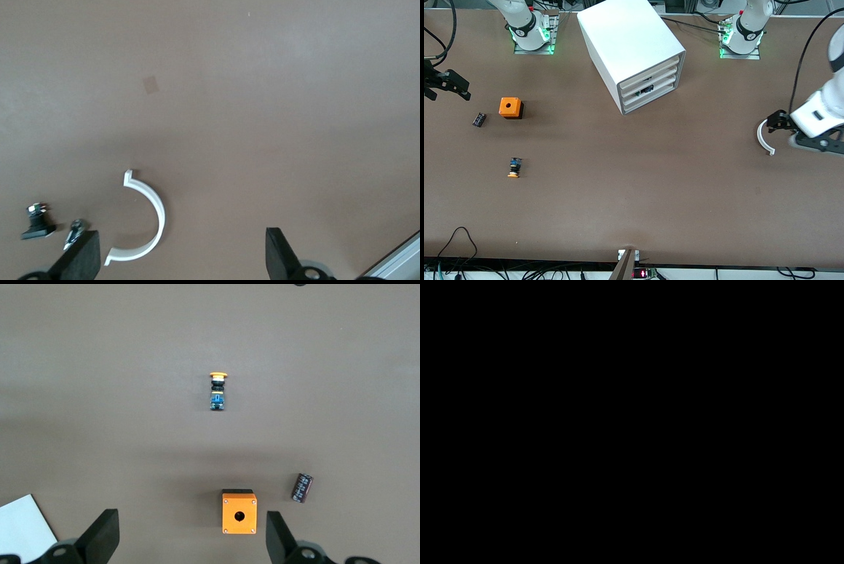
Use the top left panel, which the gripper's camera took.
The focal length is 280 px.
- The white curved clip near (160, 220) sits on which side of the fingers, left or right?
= left
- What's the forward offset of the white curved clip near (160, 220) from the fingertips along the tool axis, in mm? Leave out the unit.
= 360
